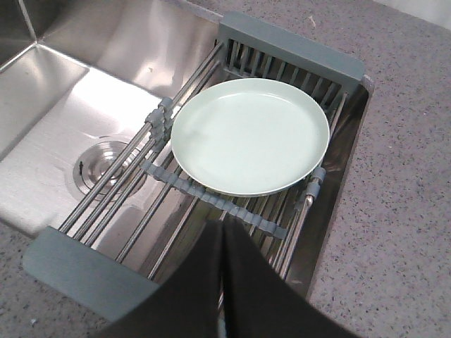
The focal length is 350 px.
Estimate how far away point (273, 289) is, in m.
0.08
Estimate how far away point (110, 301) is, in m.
0.25
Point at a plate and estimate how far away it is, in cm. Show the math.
Position in the image: (249, 136)
Opposite edges: (171, 138), (328, 138)
Size in pixels = 328 - 171 = 157 px
Actual size: about 17.7 cm
Depth = focal length * actual size / size in pixels = 350 * 17.7 / 157 = 39.5 cm
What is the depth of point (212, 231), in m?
0.10
